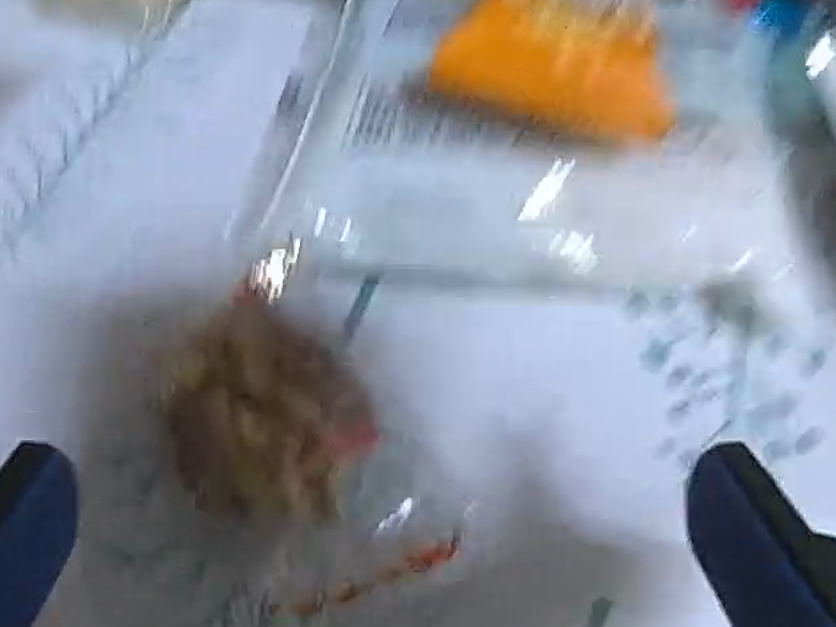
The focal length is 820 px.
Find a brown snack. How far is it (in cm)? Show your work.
Pixel: (263, 412)
Opposite edges: (175, 363), (339, 479)
Size in the image = √((339 − 175)² + (479 − 363)²) = 201 px
Physical size ≈ 4.4 cm
Depth = focal length × physical size / size in the image = 820 × 4.4 / 201 = 18.0 cm
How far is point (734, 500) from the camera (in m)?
0.095
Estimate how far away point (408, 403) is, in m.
0.201
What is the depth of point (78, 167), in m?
0.250
